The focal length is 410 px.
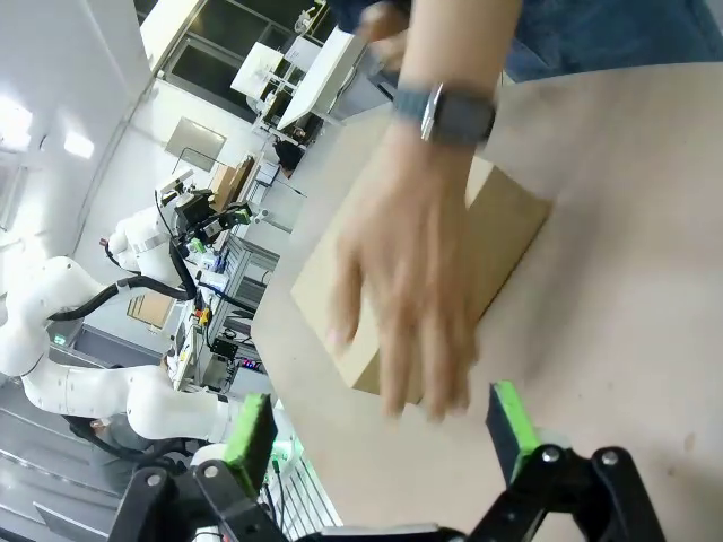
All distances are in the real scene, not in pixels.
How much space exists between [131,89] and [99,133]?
0.77m

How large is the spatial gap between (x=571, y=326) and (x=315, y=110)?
1553 millimetres

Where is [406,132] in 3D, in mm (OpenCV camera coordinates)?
(29, -97, 257)

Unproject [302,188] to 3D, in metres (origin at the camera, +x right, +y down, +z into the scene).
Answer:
(-0.633, -0.975, 4.235)

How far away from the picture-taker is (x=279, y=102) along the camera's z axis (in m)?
4.38

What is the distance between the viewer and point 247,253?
229.7 centimetres

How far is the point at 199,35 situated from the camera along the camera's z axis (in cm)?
478.2

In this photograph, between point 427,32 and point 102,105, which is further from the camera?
point 102,105

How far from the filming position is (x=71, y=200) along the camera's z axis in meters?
3.86

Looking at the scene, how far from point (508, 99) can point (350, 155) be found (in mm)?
464

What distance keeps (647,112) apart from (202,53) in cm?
606.5

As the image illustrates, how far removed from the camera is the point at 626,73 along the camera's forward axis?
0.32 metres

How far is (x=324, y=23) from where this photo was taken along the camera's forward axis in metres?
4.58

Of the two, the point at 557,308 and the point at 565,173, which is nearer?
the point at 557,308

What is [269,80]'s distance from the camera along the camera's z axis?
4255 mm

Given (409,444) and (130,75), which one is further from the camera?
(130,75)

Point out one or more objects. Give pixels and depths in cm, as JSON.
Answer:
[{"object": "box", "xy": [514, 221], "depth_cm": 35.3}]

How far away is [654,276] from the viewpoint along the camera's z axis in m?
0.25
